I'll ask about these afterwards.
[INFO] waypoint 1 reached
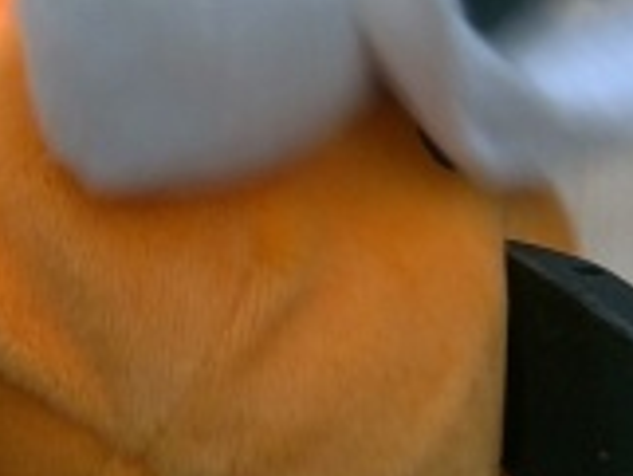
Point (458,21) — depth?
8.5 centimetres
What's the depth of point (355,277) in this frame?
8.0 centimetres
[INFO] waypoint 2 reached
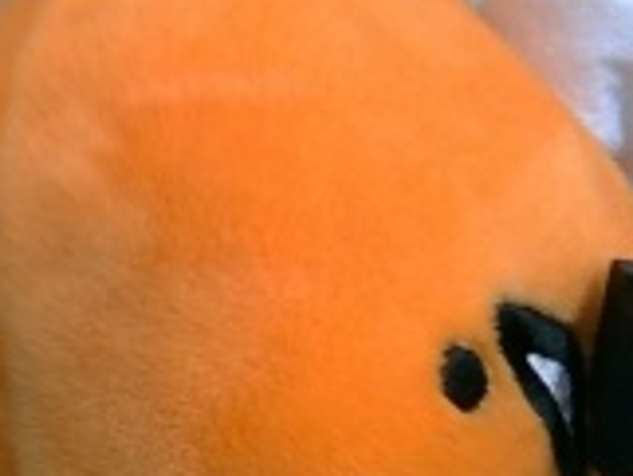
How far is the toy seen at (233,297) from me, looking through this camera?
7.8 centimetres
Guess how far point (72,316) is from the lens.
7.5 centimetres
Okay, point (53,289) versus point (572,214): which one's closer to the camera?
Point (53,289)
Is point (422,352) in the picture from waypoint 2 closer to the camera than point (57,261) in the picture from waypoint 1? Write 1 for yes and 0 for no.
0
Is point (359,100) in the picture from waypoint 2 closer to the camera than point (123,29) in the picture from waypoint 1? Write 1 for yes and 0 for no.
0
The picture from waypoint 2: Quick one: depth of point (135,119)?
7.9 centimetres
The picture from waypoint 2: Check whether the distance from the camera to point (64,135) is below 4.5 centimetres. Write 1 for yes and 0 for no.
0
